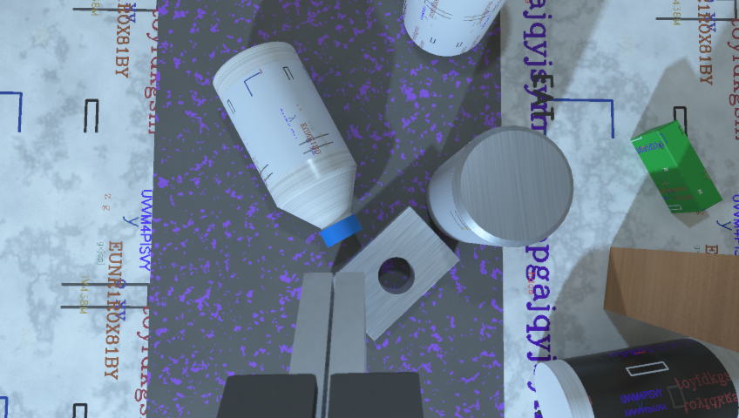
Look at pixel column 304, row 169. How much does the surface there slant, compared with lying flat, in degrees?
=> 2
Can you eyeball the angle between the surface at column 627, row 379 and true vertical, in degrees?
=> 48
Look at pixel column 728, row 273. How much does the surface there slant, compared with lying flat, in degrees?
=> 90
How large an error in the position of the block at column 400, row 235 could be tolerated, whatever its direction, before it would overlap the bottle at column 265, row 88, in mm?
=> 12
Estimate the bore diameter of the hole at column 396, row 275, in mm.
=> 29
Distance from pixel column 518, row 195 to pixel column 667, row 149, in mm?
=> 170
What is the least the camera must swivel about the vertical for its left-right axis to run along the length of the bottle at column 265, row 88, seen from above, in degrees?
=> 62
